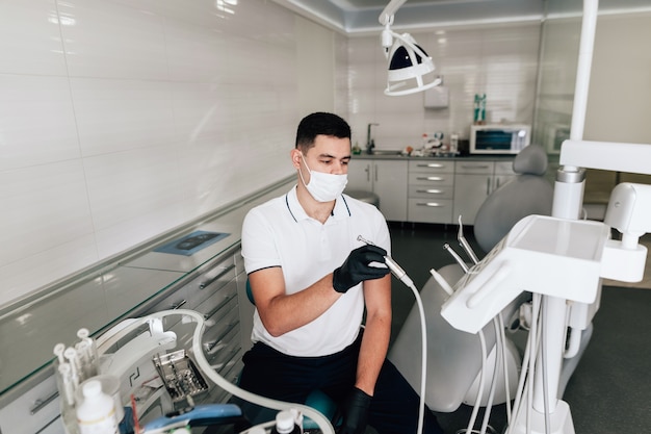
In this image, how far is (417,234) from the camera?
16.5ft

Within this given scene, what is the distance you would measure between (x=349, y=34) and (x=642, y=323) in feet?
13.9

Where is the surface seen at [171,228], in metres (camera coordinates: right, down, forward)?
(-0.83, 0.06, 2.34)

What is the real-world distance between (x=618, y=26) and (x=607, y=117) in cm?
70

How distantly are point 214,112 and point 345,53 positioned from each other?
3.17 metres

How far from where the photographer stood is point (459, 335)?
1.92 meters

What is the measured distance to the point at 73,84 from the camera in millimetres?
1689

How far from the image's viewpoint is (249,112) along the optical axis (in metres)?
3.12

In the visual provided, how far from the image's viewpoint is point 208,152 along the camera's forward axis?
2.64 meters

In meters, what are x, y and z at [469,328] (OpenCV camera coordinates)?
(0.31, 0.24, 0.93)

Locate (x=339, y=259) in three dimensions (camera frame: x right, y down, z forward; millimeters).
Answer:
(54, 165, 1685)

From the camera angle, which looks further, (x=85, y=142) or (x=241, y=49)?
(x=241, y=49)

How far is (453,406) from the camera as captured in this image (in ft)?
5.70

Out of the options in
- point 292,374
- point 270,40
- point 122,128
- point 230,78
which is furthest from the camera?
point 270,40

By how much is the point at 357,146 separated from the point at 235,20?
2.93 m

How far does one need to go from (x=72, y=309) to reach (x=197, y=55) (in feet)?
5.32

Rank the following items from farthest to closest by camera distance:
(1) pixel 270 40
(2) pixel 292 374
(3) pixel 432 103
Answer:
(3) pixel 432 103, (1) pixel 270 40, (2) pixel 292 374

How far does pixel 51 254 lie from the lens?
1626 mm

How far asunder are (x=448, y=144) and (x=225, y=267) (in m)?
3.91

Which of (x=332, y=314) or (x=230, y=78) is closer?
(x=332, y=314)

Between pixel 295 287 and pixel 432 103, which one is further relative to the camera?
pixel 432 103

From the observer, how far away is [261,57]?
3275mm

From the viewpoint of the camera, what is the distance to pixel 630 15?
11.4ft
